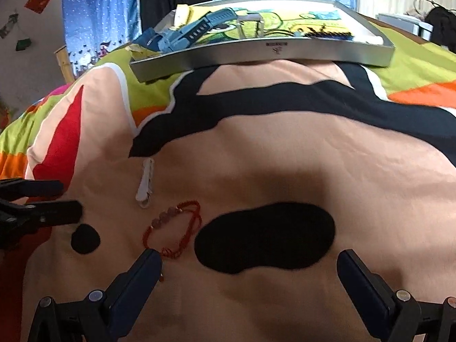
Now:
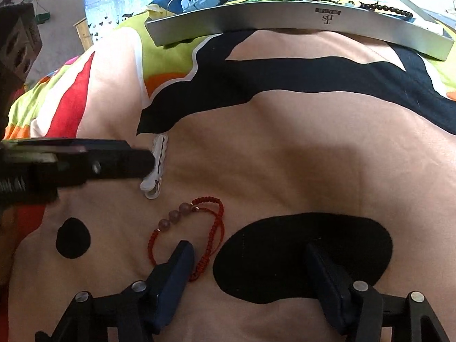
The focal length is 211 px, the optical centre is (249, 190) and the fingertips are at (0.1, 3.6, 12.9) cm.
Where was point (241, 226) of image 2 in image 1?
[214, 218]
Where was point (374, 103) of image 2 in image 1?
[314, 117]
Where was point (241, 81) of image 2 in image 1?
[209, 111]
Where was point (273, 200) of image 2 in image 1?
[239, 199]
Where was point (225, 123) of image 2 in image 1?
[199, 145]
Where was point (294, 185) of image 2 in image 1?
[254, 186]
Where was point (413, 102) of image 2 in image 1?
[350, 110]
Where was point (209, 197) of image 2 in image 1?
[190, 201]
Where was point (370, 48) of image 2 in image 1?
[316, 69]
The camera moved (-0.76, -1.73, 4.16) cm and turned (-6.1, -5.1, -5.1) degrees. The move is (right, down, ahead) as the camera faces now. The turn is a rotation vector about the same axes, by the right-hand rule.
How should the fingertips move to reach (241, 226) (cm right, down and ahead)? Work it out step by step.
Same point in image 1: (214, 218)
Lens distortion: small
With the camera's turn undone = (214, 218) rotated by (6.1, 5.1, 5.1) degrees = (232, 193)
Disparity in y = 193 - 226 = -33 px
Pixels from centre = 193 - 190 = 3 px
Depth = (focal length · move down - pixels from centre · move ahead) / disparity = (211 · (-1.73) - 3 · 4.16) / (-33) = (-365.03 - 12.48) / (-33) = -377.51 / (-33) = 11.4 cm
Right of the camera = (x - centre x) · depth / focal length = (241 - 249) · 11.4 / 211 = -0.4 cm
Down from the camera = (y - centre y) · depth / focal length = (226 - 190) · 11.4 / 211 = 1.9 cm
Offset = (right, down, depth) - fingertips = (-0.4, 1.9, 11.4) - (0.1, 3.6, 12.9) = (-0.5, -1.7, -1.5) cm
If I closed now, would that point be between the fingertips? no
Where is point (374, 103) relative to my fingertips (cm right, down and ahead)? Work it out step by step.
Same point in image 1: (314, 117)
Lens distortion: too large to triangulate
Depth ≈ 11.5 cm
Right of the camera ≈ 8.4 cm
Down from the camera ≈ -5.9 cm
Offset = (right, down, depth) - fingertips = (8.4, -5.9, 11.5) - (0.1, 3.6, 12.9) = (8.3, -9.5, -1.4) cm
If I closed now, would that point be between the fingertips? no
